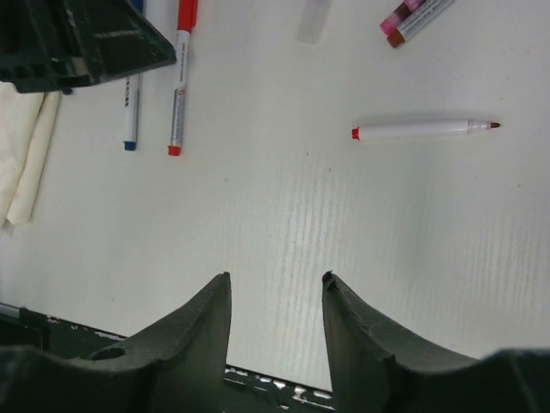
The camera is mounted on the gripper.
If I put my fingers on the right side of the white pen at 438,127, from the camera's view, are they between the white pen at 438,127 and the red-capped pen at 186,21?
Answer:
no
If you numbered the white pen at 438,127 and the red-capped pen at 186,21 from right to left, which would get number 1: the white pen at 438,127 or the red-capped pen at 186,21?
Answer:
the white pen
If the wrist camera were remounted upside down, on which side of the gripper would the pink pen at 396,19 show up in its photos, left or right?
Answer:
left
